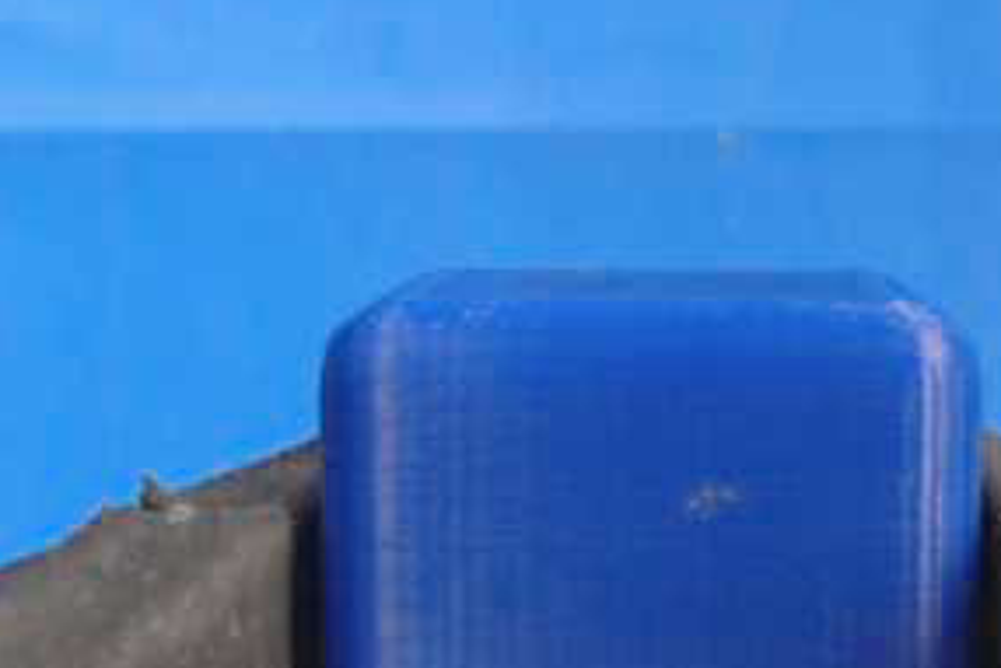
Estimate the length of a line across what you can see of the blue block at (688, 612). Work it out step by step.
Actual size: about 4.0 cm
Edge pixels: (327, 612), (971, 612)
Size in the image = 971 - 327 = 644 px
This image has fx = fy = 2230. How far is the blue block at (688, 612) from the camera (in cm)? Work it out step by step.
Depth = focal length * actual size / size in the image = 2230 * 4.0 / 644 = 13.9 cm
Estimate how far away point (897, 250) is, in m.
0.367
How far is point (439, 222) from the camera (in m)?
0.367
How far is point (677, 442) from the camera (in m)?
0.136
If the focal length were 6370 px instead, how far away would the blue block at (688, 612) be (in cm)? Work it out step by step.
Depth = focal length * actual size / size in the image = 6370 * 4.0 / 644 = 39.6 cm
